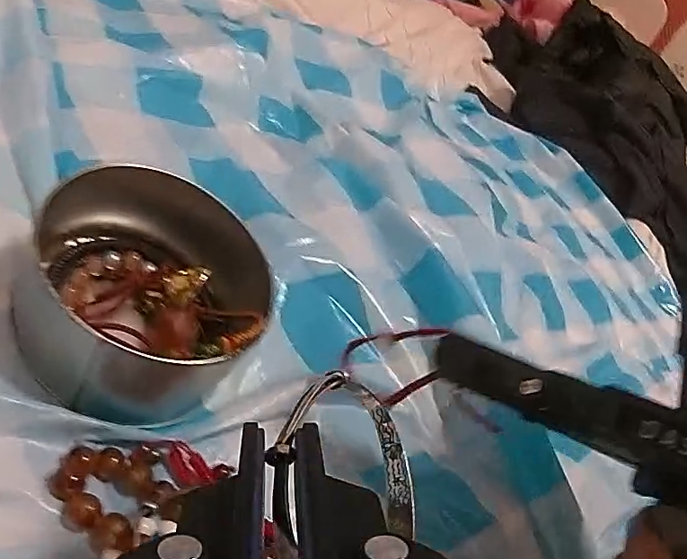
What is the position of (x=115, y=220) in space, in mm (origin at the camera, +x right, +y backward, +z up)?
(-100, -230, 27)

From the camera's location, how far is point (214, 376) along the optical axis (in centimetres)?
19.5

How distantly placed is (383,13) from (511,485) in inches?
34.11

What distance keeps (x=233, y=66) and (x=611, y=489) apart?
432mm

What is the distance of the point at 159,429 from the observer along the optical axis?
204 millimetres

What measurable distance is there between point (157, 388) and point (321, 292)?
12.9cm

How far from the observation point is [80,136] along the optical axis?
0.948 ft

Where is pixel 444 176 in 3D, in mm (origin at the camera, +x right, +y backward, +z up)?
(92, -488, 92)

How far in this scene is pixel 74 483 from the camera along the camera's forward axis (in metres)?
0.161

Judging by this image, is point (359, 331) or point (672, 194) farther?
point (672, 194)

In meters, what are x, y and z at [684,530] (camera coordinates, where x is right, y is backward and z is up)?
(0.140, -0.174, -0.096)

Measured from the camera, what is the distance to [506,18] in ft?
4.233

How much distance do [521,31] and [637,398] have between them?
129.6 centimetres

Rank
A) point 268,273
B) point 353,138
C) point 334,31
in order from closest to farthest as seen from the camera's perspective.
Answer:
1. point 268,273
2. point 353,138
3. point 334,31

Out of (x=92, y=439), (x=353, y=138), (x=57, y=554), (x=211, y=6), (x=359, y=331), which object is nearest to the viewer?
(x=57, y=554)

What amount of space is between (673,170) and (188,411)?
1053 mm

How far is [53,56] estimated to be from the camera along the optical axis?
326 millimetres

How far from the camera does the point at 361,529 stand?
86mm

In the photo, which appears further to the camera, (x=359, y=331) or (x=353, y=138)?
(x=353, y=138)

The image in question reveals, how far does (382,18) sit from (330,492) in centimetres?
95.3

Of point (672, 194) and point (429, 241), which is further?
point (672, 194)

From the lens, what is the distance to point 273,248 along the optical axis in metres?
0.301

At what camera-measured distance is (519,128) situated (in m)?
0.899
